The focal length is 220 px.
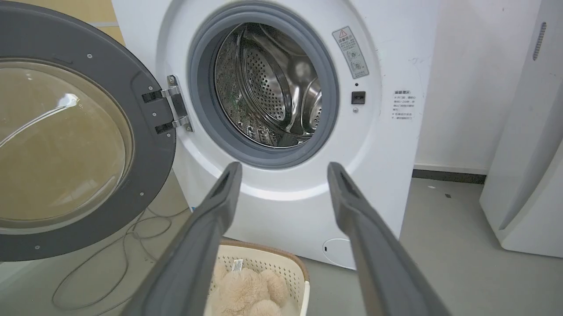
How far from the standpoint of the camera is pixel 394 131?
35.4cm

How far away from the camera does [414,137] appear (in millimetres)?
347

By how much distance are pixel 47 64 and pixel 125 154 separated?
0.637 ft

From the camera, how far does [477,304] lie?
0.47m

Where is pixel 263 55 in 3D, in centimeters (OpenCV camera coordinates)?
(-6.2, -35.2, 76.3)

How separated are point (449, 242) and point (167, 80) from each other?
0.88 m

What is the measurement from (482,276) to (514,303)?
7.8 cm

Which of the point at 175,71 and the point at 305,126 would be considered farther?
the point at 305,126

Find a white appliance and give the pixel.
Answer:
(528,154)

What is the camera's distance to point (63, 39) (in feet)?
1.14

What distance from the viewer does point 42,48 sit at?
0.33m

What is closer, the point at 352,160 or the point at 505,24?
the point at 352,160

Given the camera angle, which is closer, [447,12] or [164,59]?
[164,59]

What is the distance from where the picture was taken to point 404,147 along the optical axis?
36.1 centimetres

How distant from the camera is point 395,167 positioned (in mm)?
384

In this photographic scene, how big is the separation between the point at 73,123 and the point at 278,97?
59.8cm

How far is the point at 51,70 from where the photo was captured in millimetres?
343

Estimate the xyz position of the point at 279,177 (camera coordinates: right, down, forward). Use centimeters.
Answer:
(-0.4, 5.3, 51.9)
